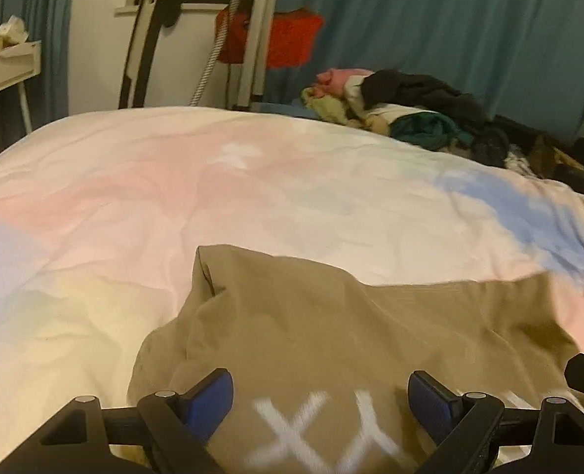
Judge whether the surface at (317, 26) lies more than 40 centimetres away from the camera.

yes

what is distance of the tan shirt near (358, 331) to the camera
Reply in plain English.

19.8 centimetres.

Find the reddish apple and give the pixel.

I can't answer that: there isn't a reddish apple in the photo.

